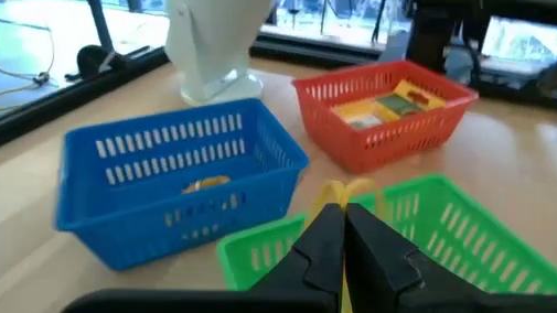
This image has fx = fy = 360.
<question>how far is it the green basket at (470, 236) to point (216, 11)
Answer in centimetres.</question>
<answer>About 29.5 cm, straight-line.</answer>
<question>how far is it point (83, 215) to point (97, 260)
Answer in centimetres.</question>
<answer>About 3.4 cm, straight-line.</answer>
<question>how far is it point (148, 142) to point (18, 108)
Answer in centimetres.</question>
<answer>About 18.1 cm, straight-line.</answer>
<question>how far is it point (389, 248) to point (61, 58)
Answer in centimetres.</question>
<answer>About 324.2 cm, straight-line.</answer>
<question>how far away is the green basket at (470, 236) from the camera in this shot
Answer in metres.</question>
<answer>0.208 m from the camera.</answer>
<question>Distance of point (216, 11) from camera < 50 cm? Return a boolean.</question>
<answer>True</answer>
